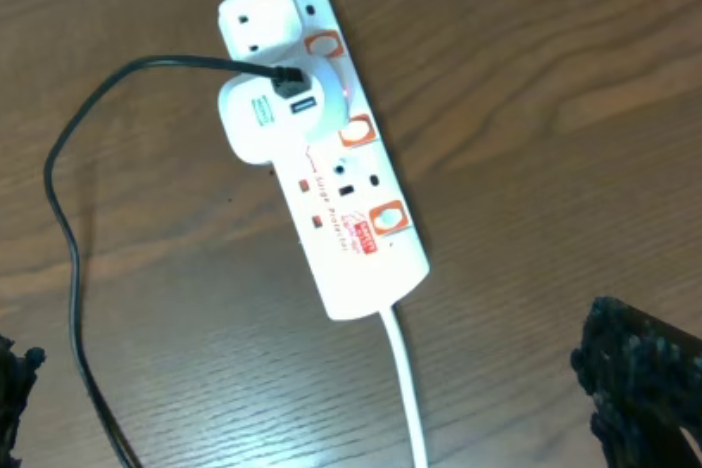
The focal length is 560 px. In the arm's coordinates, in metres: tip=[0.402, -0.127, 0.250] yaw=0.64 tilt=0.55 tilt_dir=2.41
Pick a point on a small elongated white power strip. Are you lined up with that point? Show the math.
Small elongated white power strip: at (300, 126)
Going straight down, the gripper lands at: (328, 264)
Error right in the image ~ -0.012 m
Error up in the image ~ 0.074 m
Image right, in the arm's axes = (cos(yaw), sin(yaw)) = (cos(0.64), sin(0.64)) = (0.802, 0.597)
Image up, in the arm's axes = (-sin(yaw), cos(yaw)) = (-0.597, 0.802)
Move = error right * image right + error up * image up = -0.012 * (0.802, 0.597) + 0.074 * (-0.597, 0.802) = (-0.054, 0.052) m
New position = tip + move = (0.402, -0.127) + (-0.054, 0.052) = (0.348, -0.075) m
Length of the move = sqrt((-0.054)**2 + 0.052**2) = 0.075 m
Lined up (within 0.02 m)? 0.075 >= 0.02, so no
